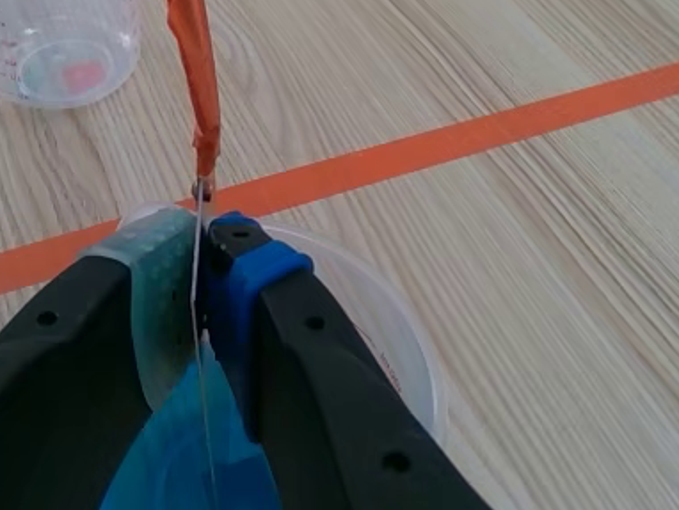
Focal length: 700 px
Prompt: What distance is there between the surface at (x=32, y=502) and the surface at (x=187, y=502)?
Response: about 14.2 centimeters

Prompt: Identify the one closer to the camera: the surface at (x=187, y=502) or the surface at (x=215, y=262).
Response: the surface at (x=215, y=262)

Prompt: I'd like to know which is nearer the camera: the surface at (x=646, y=400) or the surface at (x=548, y=207).
Response: the surface at (x=646, y=400)

Prompt: Tell me which of the surface at (x=36, y=208) and the surface at (x=32, y=502) is more distant from the lens.
Response: the surface at (x=36, y=208)

Prompt: Need depth of the surface at (x=279, y=223) from the camera.
Response: about 28.9 centimeters

Prompt: In three-dimensional space, how far apart are the surface at (x=279, y=223) and the surface at (x=36, y=208)?
Response: about 10.2 centimeters

